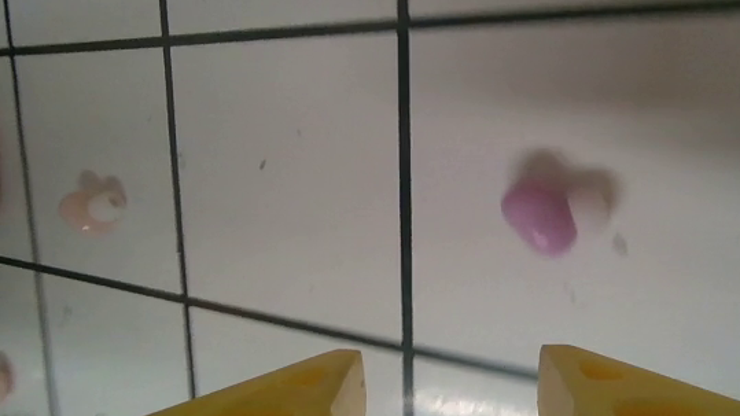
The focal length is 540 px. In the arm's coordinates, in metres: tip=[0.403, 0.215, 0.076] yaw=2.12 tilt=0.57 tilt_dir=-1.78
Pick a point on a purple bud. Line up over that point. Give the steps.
Purple bud: at (538, 214)
Where the gripper would land: (545, 282)
Gap right in the picture ≈ 0.000 m
Gap up in the picture ≈ 0.020 m
Picture right, in the arm's axes = (cos(yaw), sin(yaw)) = (cos(2.12), sin(2.12)) = (-0.522, 0.853)
Picture up, in the arm's axes = (-sin(yaw), cos(yaw)) = (-0.853, -0.522)
Move = gap right · picture right + gap up · picture up = 0.000 · (-0.522, 0.853) + 0.020 · (-0.853, -0.522) = (-0.017, -0.010) m
Goal = tip + move = (0.403, 0.215) + (-0.017, -0.010) = (0.386, 0.205) m
Length of the move = √((-0.017)² + (-0.010)²) = 0.01972 m
Lined up before moving (within 0.02 m)? 0.01972 < 0.02, so yes
